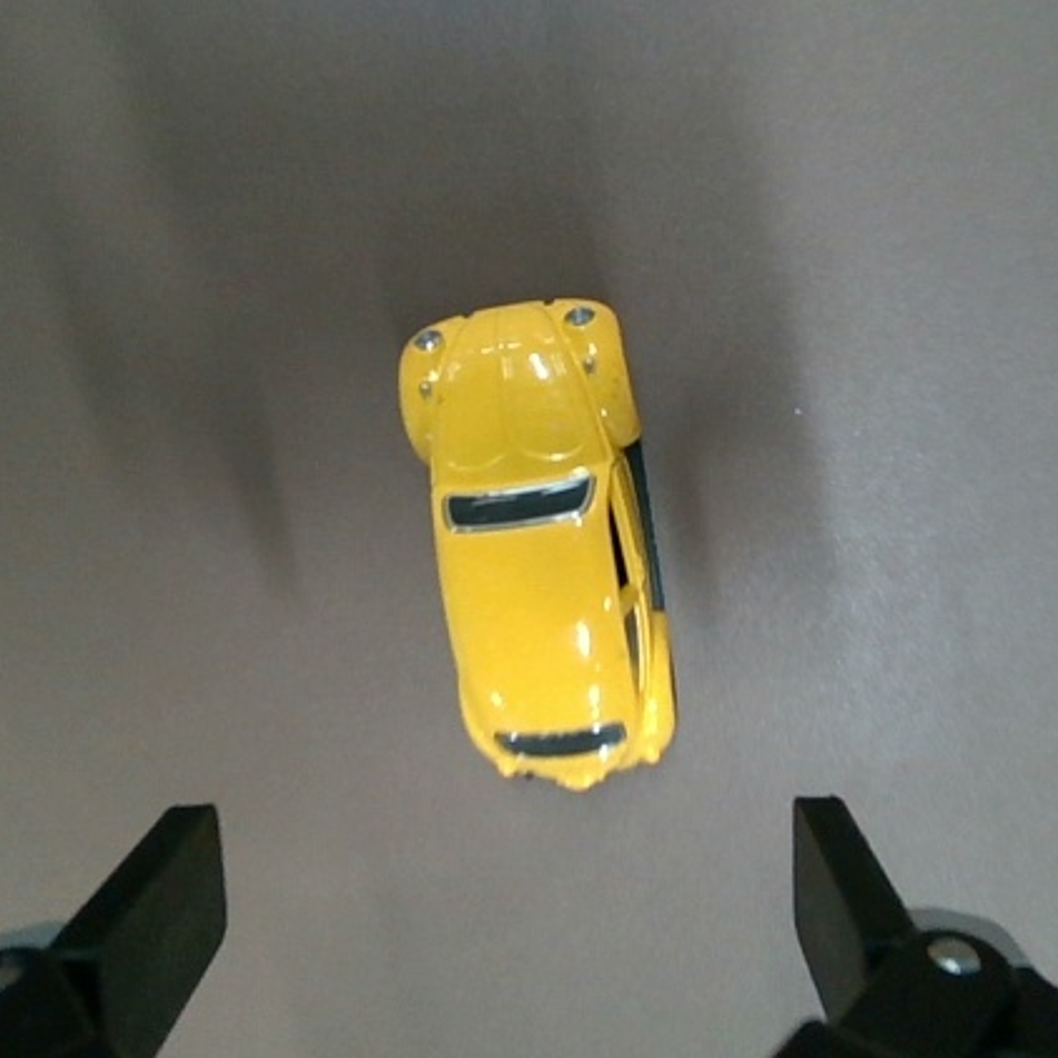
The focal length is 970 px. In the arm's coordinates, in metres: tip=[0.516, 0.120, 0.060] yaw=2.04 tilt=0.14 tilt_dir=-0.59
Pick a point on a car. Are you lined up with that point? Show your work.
Car: pixel (532, 575)
Spot straight below the gripper: (532, 749)
Offset right in the image ~ 0.001 m
Offset up in the image ~ 0.035 m
Image right, in the arm's axes = (cos(yaw), sin(yaw)) = (cos(2.04), sin(2.04)) = (-0.452, 0.892)
Image up, in the arm's axes = (-sin(yaw), cos(yaw)) = (-0.892, -0.452)
Move = offset right * image right + offset up * image up = 0.001 * (-0.452, 0.892) + 0.035 * (-0.892, -0.452) = (-0.032, -0.015) m
Target = tip + move = (0.516, 0.120) + (-0.032, -0.015) = (0.484, 0.105) m
Distance to move = sqrt((-0.032)**2 + (-0.015)**2) = 0.035 m
Lined up (within 0.02 m)? 0.035 >= 0.02, so no
